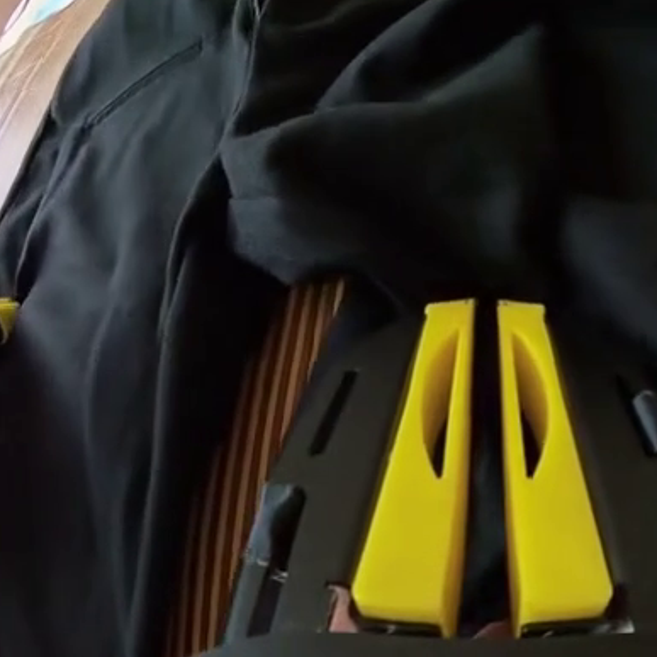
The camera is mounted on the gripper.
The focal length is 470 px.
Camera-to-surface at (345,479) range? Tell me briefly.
Roughly 7.9 cm.
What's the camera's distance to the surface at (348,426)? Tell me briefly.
It's roughly 8.8 cm from the lens.
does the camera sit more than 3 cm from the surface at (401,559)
Yes
